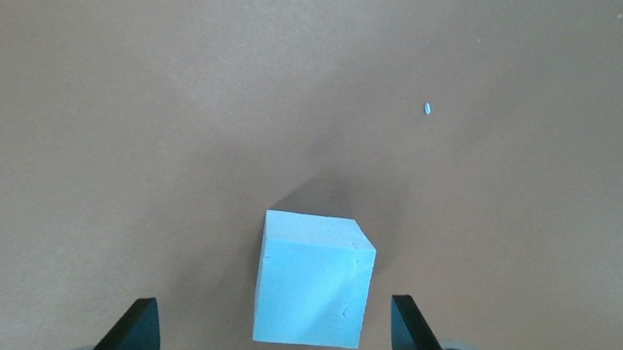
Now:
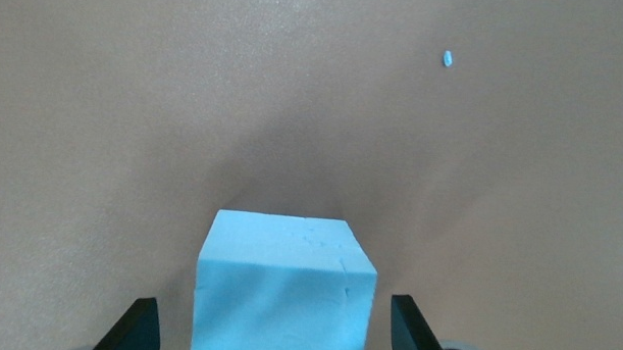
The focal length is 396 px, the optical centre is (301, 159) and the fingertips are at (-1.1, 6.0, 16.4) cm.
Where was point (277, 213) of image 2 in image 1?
[308, 213]
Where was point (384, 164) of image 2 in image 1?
[383, 181]
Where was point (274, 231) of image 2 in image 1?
[308, 224]
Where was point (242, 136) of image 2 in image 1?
[282, 156]
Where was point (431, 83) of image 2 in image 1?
[416, 125]
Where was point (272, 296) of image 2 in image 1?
[309, 263]
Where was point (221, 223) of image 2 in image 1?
[272, 219]
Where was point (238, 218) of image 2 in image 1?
[282, 216]
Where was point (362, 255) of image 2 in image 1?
[366, 240]
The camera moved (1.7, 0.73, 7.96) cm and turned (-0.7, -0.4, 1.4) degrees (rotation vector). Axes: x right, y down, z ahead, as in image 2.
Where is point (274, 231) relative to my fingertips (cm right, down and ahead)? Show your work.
Same point in image 1: (308, 224)
Lens distortion: small
Without the rotation = (308, 224) rotated by (0.7, 0.4, -1.4) degrees = (312, 219)
Parallax in x = 312 − 274 = 38 px
Pixels from centre = 312 − 301 = 11 px
Depth = (focal length × move right − pixels from centre × move ahead) / parallax = (396 × 1.7 − 11 × 7.96) / 38 = (673.2 − 87.56) / 38 = 585.64 / 38 = 15.4 cm
Right of the camera = (x − centre x) × depth / focal length = (274 − 301) × 15.4 / 396 = -1.1 cm
Down from the camera = (y − centre y) × depth / focal length = (231 − 159) × 15.4 / 396 = 2.8 cm
Offset = (right, down, depth) − fingertips = (-1.1, 2.8, 15.4) − (-1.1, 6.0, 16.4) = (0.0, -3.2, -1.0) cm
Would the fingertips close on that exact spot? no
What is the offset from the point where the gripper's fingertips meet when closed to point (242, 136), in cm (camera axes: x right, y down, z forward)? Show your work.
Same point in image 1: (282, 156)
Lens distortion: small
Without the rotation = (282, 156) rotated by (0.7, 0.4, -1.4) degrees = (285, 152)
Parallax in x = 285 − 242 = 43 px
Pixels from centre = 285 − 301 = -16 px
Depth = (focal length × move right − pixels from centre × move ahead) / parallax = (396 × 1.7 − (-16) × 7.96) / 43 = (673.2 − (-127.36)) / 43 = 800.56 / 43 = 18.6 cm
Right of the camera = (x − centre x) × depth / focal length = (242 − 301) × 18.6 / 396 = -2.8 cm
Down from the camera = (y − centre y) × depth / focal length = (136 − 159) × 18.6 / 396 = -1.1 cm
Offset = (right, down, depth) − fingertips = (-2.8, -1.1, 18.6) − (-1.1, 6.0, 16.4) = (-1.7, -7.1, 2.2) cm
Would the fingertips close on that exact spot? no
